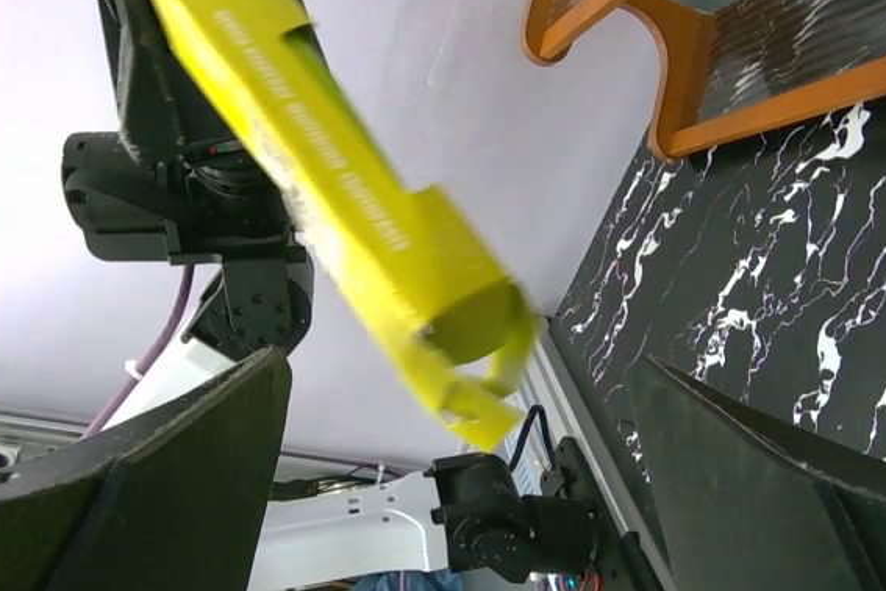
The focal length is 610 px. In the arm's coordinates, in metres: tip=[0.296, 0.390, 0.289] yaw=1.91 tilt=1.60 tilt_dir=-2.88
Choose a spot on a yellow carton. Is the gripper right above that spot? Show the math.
Yellow carton: at (417, 277)
Where the gripper would land: (453, 367)
Error right in the image ≈ 0.022 m, ignoring height (the point only appears left of the landing spot because of the viewpoint)
Error up in the image ≈ 0.003 m
Image right, in the arm's axes = (cos(yaw), sin(yaw)) = (cos(1.91), sin(1.91)) = (-0.333, 0.943)
Image up, in the arm's axes = (-sin(yaw), cos(yaw)) = (-0.943, -0.333)
Move = error right × image right + error up × image up = 0.022 × (-0.333, 0.943) + 0.003 × (-0.943, -0.333) = (-0.010, 0.020) m
Goal = tip + move = (0.296, 0.390) + (-0.010, 0.020) = (0.286, 0.410) m
Length of the move = √((-0.010)² + 0.020²) = 0.022 m
Lined up (within 0.02 m)? 0.022 ≥ 0.02, so no
